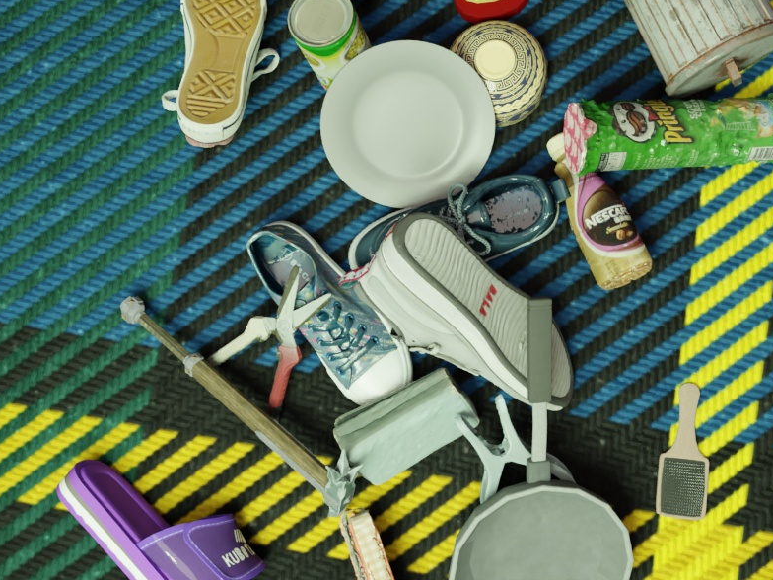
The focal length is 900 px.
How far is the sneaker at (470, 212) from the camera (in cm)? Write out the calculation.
Edge pixels: (349, 246), (567, 197)
Physical size parallel to the image plane ~ 22.6 cm
Size in pixels = sqrt((567 - 349)**2 + (246 - 197)**2) = 223 px
Distance = focal length * physical size / size in pixels = 900 * 22.6 / 223 = 91.2 cm
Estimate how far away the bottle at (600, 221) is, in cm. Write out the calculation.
Edge pixels: (556, 134), (631, 282)
Physical size parallel to the image plane ~ 17.0 cm
Size in pixels = sqrt((631 - 556)**2 + (282 - 134)**2) = 166 px
Distance = focal length * physical size / size in pixels = 900 * 17.0 / 166 = 92.2 cm
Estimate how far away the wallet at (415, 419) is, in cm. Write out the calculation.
Edge pixels: (347, 462), (467, 397)
Physical size parallel to the image plane ~ 13.4 cm
Size in pixels = sqrt((467 - 347)**2 + (462 - 397)**2) = 136 px
Distance = focal length * physical size / size in pixels = 900 * 13.4 / 136 = 88.7 cm
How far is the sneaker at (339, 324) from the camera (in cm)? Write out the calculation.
Edge pixels: (262, 226), (393, 392)
Physical size parallel to the image plane ~ 21.3 cm
Size in pixels = sqrt((393 - 262)**2 + (392 - 226)**2) = 211 px
Distance = focal length * physical size / size in pixels = 900 * 21.3 / 211 = 90.9 cm
